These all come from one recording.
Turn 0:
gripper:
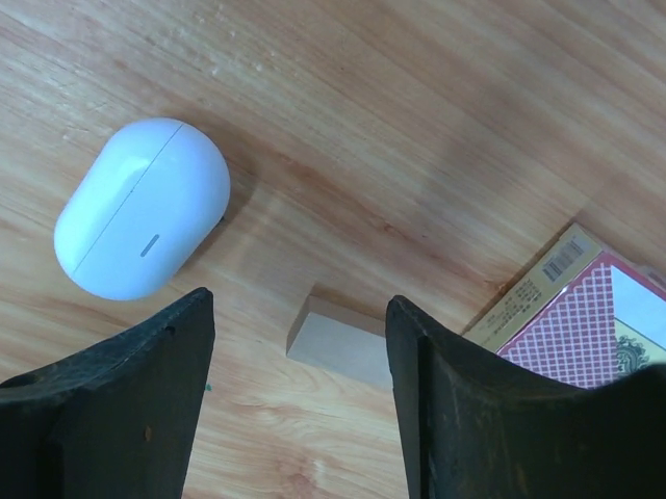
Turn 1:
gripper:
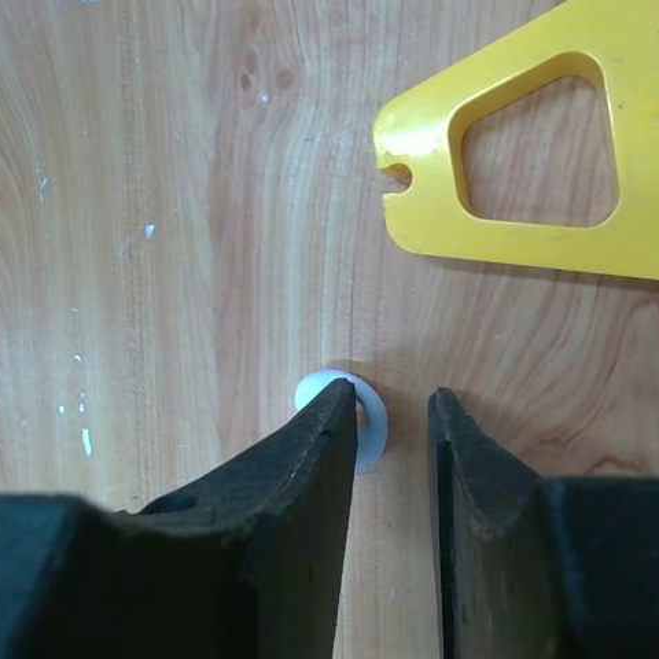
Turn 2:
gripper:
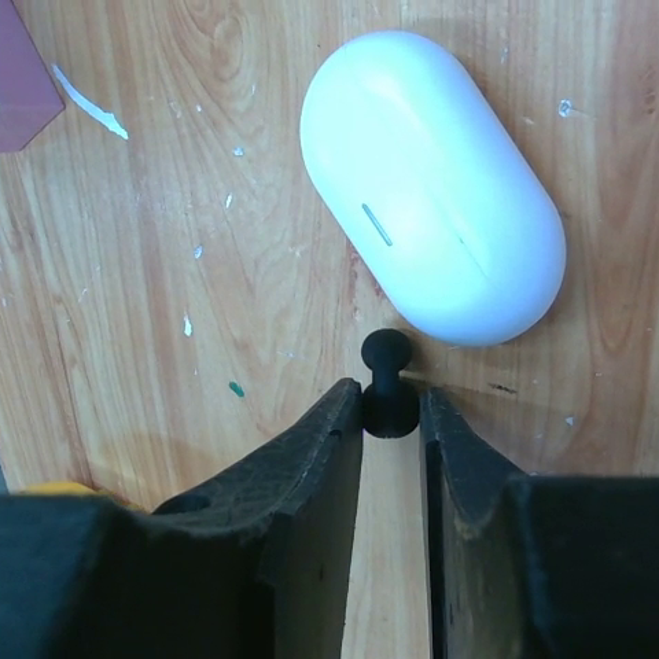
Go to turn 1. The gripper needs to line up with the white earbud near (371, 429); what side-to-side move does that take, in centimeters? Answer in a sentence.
Laterally, the white earbud near (371, 429) lies away from the gripper tips by 0.5 centimetres to the left.
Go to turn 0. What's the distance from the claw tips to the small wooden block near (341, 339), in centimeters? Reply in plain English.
Distance from the fingertips to the small wooden block near (341, 339): 3.2 centimetres.
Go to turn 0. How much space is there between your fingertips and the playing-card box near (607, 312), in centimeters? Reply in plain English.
Distance from the fingertips to the playing-card box near (607, 312): 11.0 centimetres.
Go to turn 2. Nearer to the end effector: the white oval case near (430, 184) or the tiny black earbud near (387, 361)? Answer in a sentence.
Comparing distances from the fingertips to the tiny black earbud near (387, 361) and to the white oval case near (430, 184), the shorter one belongs to the tiny black earbud.
